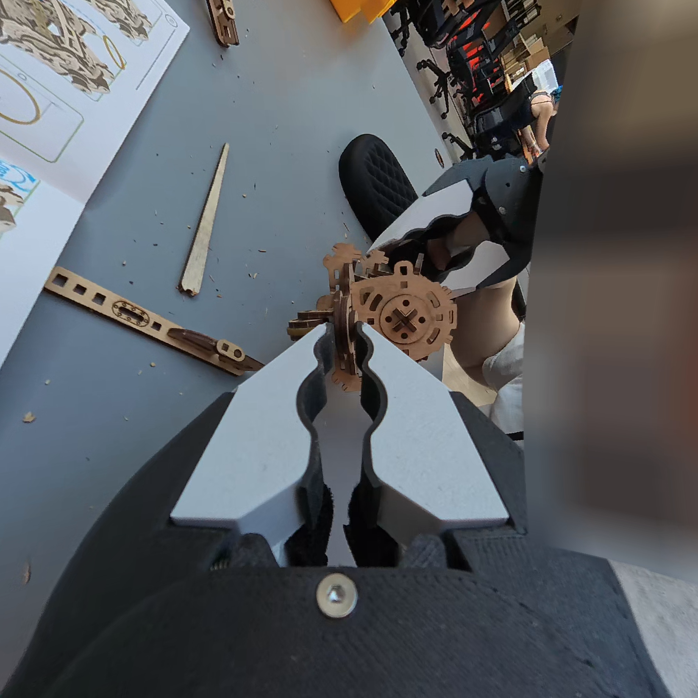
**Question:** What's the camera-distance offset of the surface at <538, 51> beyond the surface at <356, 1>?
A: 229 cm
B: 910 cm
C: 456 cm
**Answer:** C

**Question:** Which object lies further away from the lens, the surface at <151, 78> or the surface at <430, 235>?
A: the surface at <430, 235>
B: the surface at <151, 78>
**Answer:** A

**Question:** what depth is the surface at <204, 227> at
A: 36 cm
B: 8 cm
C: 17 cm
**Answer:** C

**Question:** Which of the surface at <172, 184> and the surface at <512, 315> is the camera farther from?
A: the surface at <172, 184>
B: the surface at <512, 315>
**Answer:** B

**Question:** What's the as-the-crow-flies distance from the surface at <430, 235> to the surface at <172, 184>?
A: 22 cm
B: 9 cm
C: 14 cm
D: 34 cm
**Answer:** A

